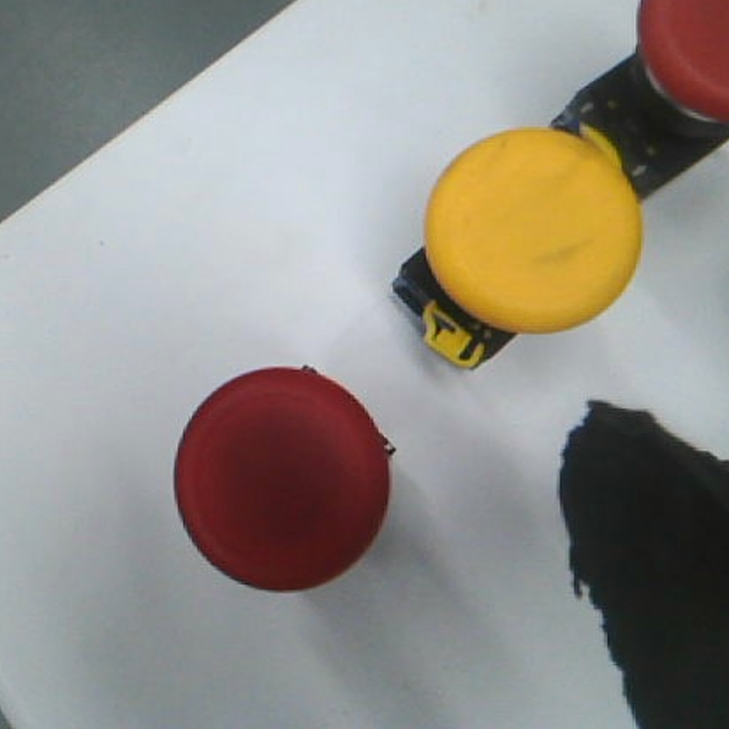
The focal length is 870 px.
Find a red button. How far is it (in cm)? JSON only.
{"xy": [282, 474], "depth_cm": 15.1}
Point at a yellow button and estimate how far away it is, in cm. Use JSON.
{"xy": [534, 213], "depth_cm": 15.7}
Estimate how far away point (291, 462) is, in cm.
15.1
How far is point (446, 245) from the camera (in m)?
0.158
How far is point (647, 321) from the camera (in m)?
0.224
